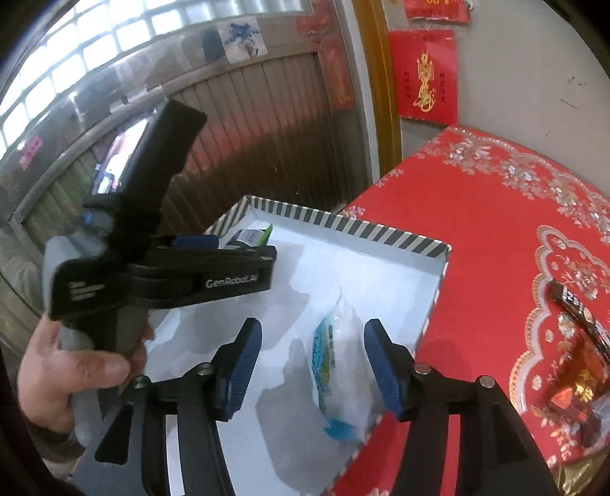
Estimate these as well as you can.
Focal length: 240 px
### Find out if the spot at (426, 245) is farther than 300 mm from the camera
Write 1 for yes and 0 for no.
0

### For this image, determine the depth of the spot at (331, 218).
roughly 207 mm

### Estimate the distance from the camera to the spot at (310, 234).
roughly 236 mm

### Would the spot at (493, 211) be farther from the viewpoint than the spot at (425, 178)? Write 1 for yes and 0 for no.
0

